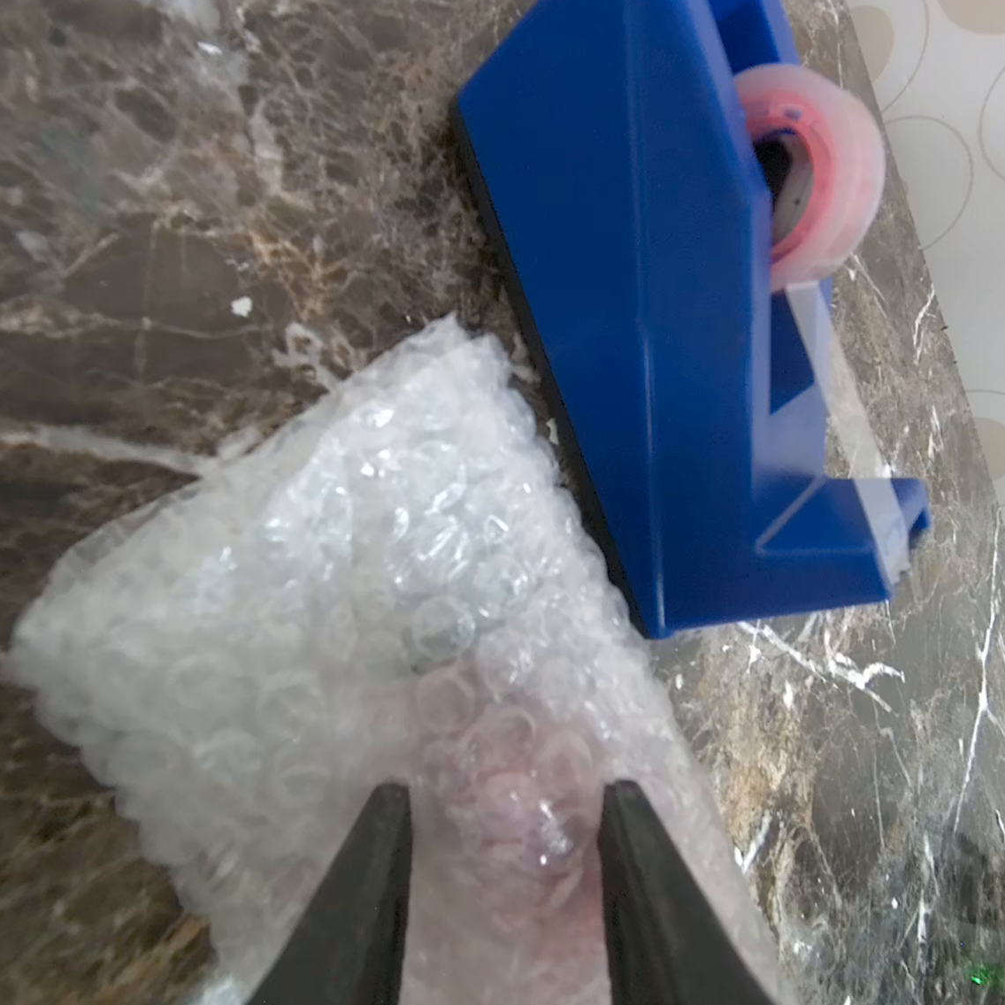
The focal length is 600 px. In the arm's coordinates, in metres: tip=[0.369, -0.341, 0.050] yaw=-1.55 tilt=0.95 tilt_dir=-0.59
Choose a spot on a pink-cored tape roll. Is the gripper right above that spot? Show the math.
Pink-cored tape roll: pixel (817, 180)
Spot straight below the gripper: (502, 816)
Gap right in the picture ≈ 0.053 m
Gap up in the picture ≈ 0.113 m
Picture right, in the arm's axes = (cos(yaw), sin(yaw)) = (cos(-1.55), sin(-1.55)) = (0.021, -1.000)
Picture up, in the arm's axes = (-sin(yaw), cos(yaw)) = (1.000, 0.021)
Move = gap right × picture right + gap up × picture up = 0.053 × (0.021, -1.000) + 0.113 × (1.000, 0.021) = (0.114, -0.051) m
New position = tip + move = (0.369, -0.341) + (0.114, -0.051) = (0.483, -0.392) m
Length of the move = √(0.114² + (-0.051)²) = 0.125 m
Lined up (within 0.02 m)? 0.125 ≥ 0.02, so no
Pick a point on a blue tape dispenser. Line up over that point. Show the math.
Blue tape dispenser: pixel (651, 316)
Spot straight below the gripper: (502, 816)
Gap right in the picture ≈ 0.041 m
Gap up in the picture ≈ 0.094 m
Picture right, in the arm's axes = (cos(yaw), sin(yaw)) = (cos(-1.55), sin(-1.55)) = (0.021, -1.000)
Picture up, in the arm's axes = (-sin(yaw), cos(yaw)) = (1.000, 0.021)
Move = gap right × picture right + gap up × picture up = 0.041 × (0.021, -1.000) + 0.094 × (1.000, 0.021) = (0.095, -0.039) m
New position = tip + move = (0.369, -0.341) + (0.095, -0.039) = (0.464, -0.380) m
Length of the move = √(0.095² + (-0.039)²) = 0.103 m
Already lined up (within 0.02 m)? 0.103 ≥ 0.02, so no
